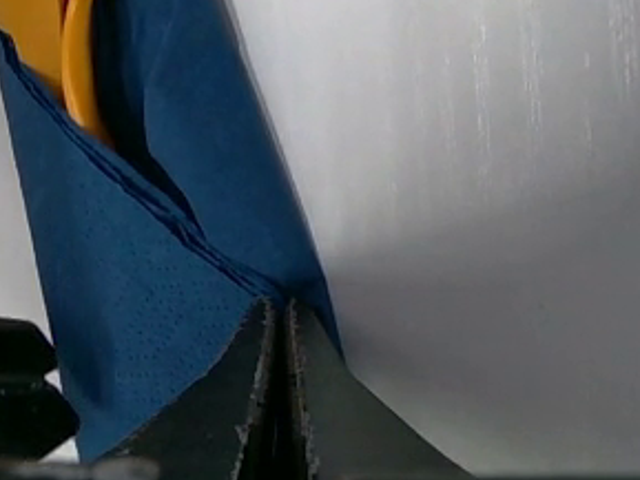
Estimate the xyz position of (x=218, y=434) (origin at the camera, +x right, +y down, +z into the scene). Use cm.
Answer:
(-1.1, 2.0, 9.0)

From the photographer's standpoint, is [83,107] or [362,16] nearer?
[362,16]

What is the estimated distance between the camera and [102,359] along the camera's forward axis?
17.0cm

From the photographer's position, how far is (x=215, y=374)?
11.1 centimetres

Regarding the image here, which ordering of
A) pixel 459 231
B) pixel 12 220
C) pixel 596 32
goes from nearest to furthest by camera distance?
pixel 596 32 < pixel 459 231 < pixel 12 220

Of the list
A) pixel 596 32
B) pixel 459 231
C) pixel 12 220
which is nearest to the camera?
pixel 596 32

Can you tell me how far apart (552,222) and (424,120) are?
2.3 cm

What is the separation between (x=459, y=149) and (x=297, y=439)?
1.94 inches

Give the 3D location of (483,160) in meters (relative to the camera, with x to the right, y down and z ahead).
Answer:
(0.022, -0.011, 0.119)

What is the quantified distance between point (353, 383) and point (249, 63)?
0.061 metres

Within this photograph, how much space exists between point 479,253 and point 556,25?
33mm

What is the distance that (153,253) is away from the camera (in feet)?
0.510

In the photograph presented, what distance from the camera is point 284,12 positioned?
13.6 cm

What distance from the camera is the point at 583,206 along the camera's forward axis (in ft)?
0.363

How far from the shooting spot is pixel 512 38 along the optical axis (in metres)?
0.111

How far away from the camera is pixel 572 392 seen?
119 mm

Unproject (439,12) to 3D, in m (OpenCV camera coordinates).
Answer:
(0.016, -0.031, 0.117)

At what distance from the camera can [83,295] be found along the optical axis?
0.168 metres

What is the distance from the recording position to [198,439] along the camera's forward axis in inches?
3.50

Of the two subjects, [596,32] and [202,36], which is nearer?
[596,32]

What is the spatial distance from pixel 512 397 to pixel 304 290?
3.8cm

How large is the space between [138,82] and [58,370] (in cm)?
6.6

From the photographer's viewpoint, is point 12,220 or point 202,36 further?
point 12,220
